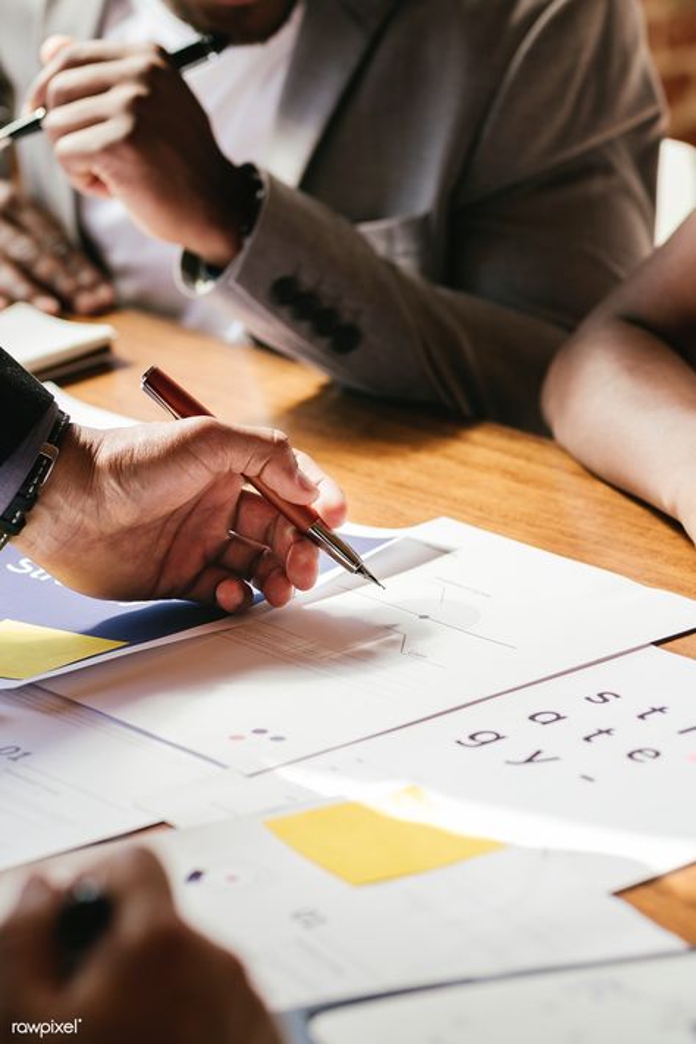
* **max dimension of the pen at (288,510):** 6 inches
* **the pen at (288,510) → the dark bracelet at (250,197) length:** 17 inches
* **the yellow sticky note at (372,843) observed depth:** 30 inches
